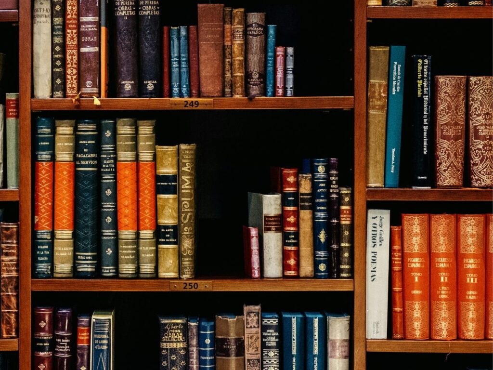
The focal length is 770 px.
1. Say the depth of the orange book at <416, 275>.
approximately 114.4 centimeters
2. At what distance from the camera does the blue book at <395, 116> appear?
approximately 114.3 centimeters
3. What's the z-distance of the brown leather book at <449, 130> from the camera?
approximately 113.9 centimeters
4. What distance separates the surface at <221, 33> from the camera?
approximately 115.0 centimeters
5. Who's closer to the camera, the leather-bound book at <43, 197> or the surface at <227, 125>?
the leather-bound book at <43, 197>
